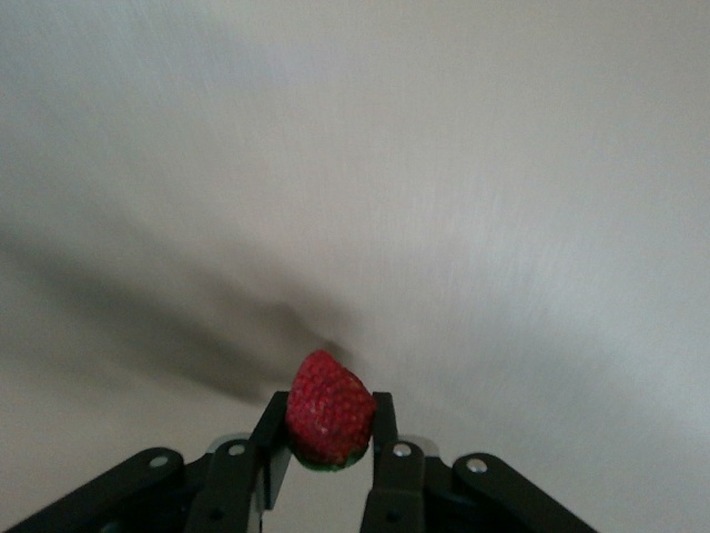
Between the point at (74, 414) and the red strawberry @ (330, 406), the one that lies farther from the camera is the point at (74, 414).
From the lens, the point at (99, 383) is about 15.7 cm away.
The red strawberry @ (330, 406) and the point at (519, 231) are 9.7 cm apart.
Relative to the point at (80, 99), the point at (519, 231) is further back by 3.0 cm.
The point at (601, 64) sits 15.5 cm from the camera.
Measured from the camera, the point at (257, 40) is 13.8 cm away.
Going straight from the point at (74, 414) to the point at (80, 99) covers 11.2 cm.
